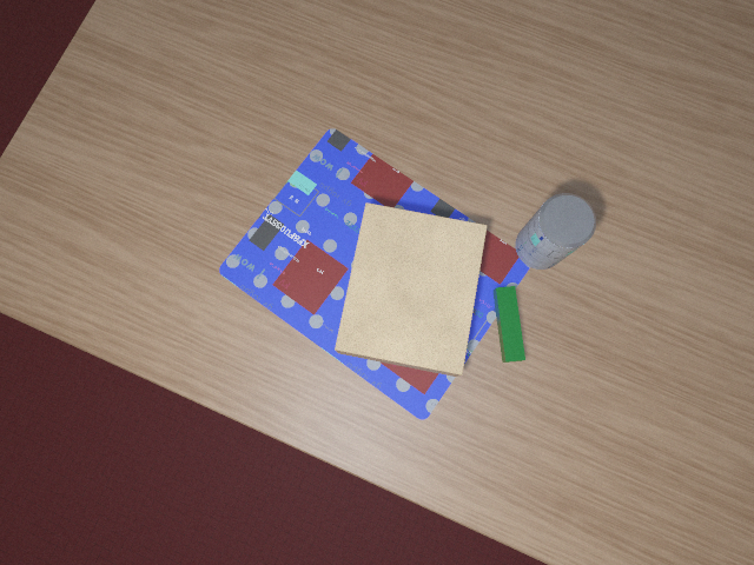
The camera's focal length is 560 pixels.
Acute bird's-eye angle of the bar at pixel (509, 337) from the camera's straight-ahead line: 3°
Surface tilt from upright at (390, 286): 90°
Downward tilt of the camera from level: 79°
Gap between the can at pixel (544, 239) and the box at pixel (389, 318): 5 centimeters
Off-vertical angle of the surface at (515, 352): 90°
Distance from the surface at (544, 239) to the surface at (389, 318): 20 centimeters
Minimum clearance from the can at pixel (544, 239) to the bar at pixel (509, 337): 4 centimeters
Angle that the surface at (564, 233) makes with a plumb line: 90°
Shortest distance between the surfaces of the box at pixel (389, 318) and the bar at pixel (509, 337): 3 centimeters
